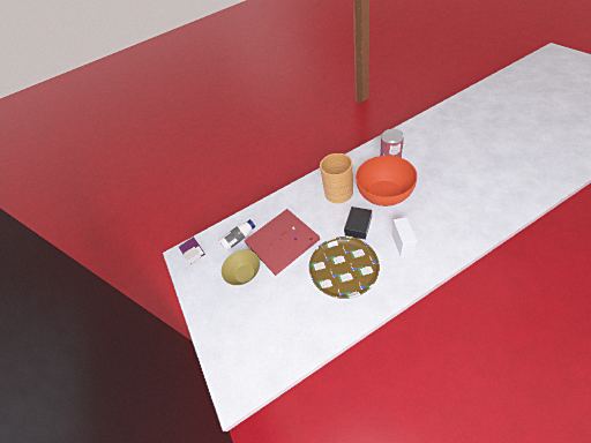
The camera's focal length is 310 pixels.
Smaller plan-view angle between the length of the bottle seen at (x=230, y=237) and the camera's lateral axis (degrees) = 40
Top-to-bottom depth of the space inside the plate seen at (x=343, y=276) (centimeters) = 1.2
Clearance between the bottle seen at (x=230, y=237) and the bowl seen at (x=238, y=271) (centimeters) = 3.9
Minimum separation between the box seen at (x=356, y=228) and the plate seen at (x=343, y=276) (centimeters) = 1.1
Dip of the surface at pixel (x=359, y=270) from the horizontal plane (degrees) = 0
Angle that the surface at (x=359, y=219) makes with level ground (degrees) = 0
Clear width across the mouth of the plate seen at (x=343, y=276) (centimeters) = 17.4
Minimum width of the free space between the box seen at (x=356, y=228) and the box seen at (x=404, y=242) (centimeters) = 6.3
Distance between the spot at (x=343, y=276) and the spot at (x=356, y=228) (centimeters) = 13.6
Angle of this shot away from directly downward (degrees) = 39
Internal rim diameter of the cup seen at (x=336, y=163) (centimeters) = 8.5
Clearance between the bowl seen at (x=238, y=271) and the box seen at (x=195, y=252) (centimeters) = 9.8
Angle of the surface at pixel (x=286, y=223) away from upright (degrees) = 89
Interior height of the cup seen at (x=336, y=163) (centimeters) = 11.7
